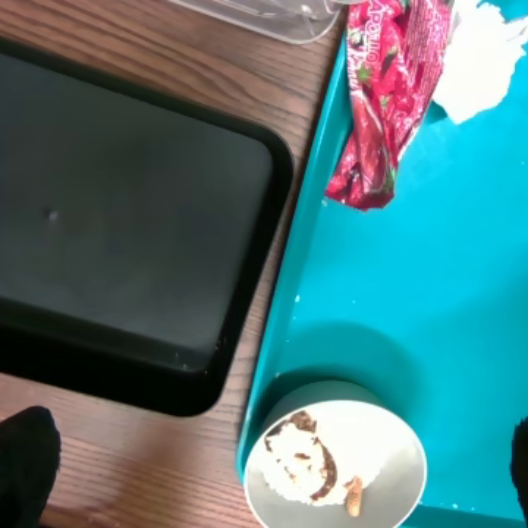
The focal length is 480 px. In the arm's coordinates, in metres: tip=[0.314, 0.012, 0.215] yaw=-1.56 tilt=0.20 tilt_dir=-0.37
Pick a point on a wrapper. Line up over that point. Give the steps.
Wrapper: at (382, 96)
Where the gripper would land: (260, 228)
Gap right in the image ≈ 0.067 m
Gap up in the image ≈ 0.079 m
Image right, in the arm's axes = (cos(yaw), sin(yaw)) = (cos(-1.56), sin(-1.56)) = (0.011, -1.000)
Image up, in the arm's axes = (-sin(yaw), cos(yaw)) = (1.000, 0.011)
Move = gap right · image right + gap up · image up = 0.067 · (0.011, -1.000) + 0.079 · (1.000, 0.011) = (0.080, -0.066) m
Target = tip + move = (0.314, 0.012) + (0.080, -0.066) = (0.394, -0.054) m
Distance to move = √(0.080² + (-0.066)²) = 0.104 m
Lined up already (within 0.02 m)? 0.104 ≥ 0.02, so no
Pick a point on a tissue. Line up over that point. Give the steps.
Tissue: at (478, 59)
Where the gripper would land: (260, 228)
Gap right in the image ≈ 0.117 m
Gap up in the image ≈ 0.099 m
Image right, in the arm's axes = (cos(yaw), sin(yaw)) = (cos(-1.56), sin(-1.56)) = (0.011, -1.000)
Image up, in the arm's axes = (-sin(yaw), cos(yaw)) = (1.000, 0.011)
Move = gap right · image right + gap up · image up = 0.117 · (0.011, -1.000) + 0.099 · (1.000, 0.011) = (0.100, -0.116) m
Target = tip + move = (0.314, 0.012) + (0.100, -0.116) = (0.414, -0.104) m
Distance to move = √(0.100² + (-0.116)²) = 0.153 m
Lined up already (within 0.02 m)? 0.153 ≥ 0.02, so no
